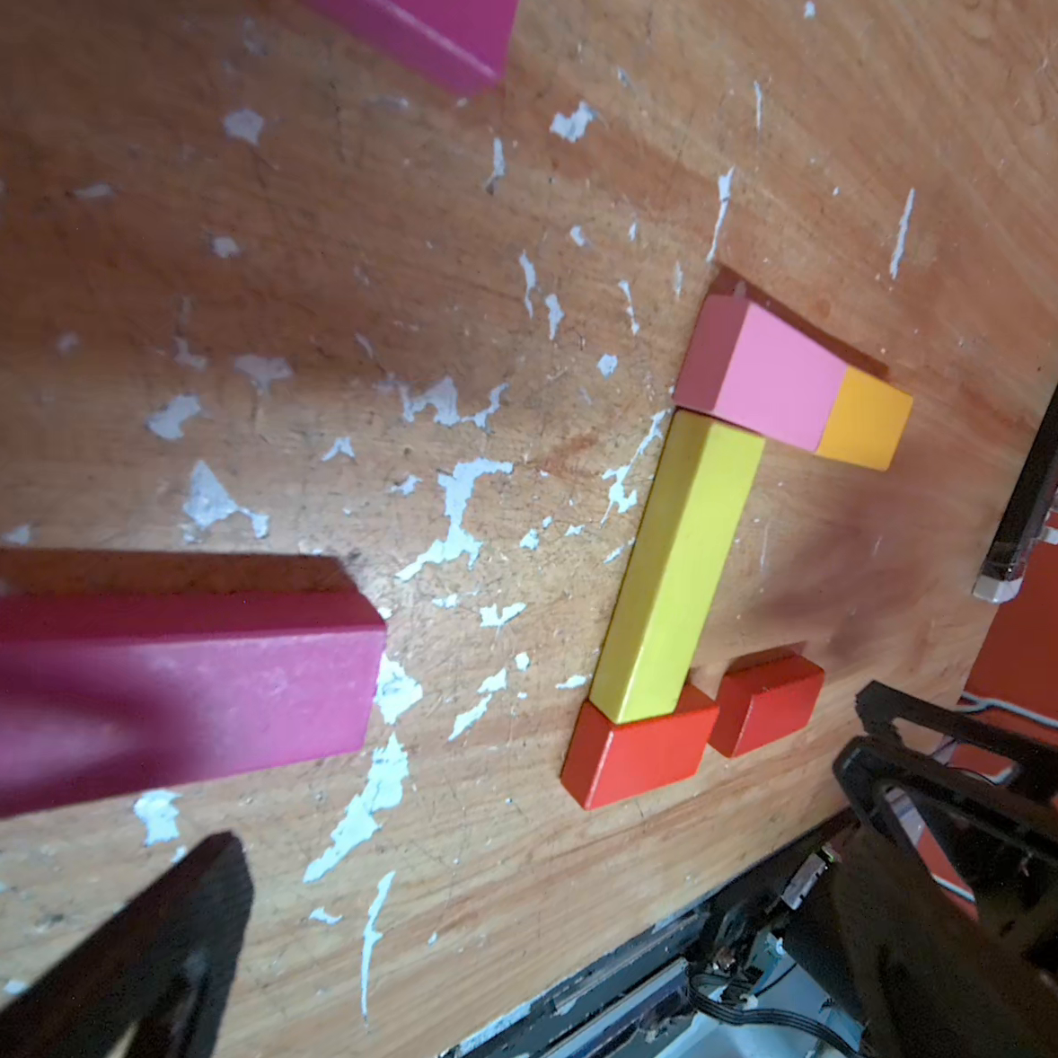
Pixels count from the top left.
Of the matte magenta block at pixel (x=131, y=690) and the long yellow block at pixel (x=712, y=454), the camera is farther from the long yellow block.
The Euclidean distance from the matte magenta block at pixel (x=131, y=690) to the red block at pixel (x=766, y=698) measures 22 centimetres.
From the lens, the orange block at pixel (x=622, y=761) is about 19 centimetres away.
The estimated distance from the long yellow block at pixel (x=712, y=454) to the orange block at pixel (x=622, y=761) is 9 centimetres.
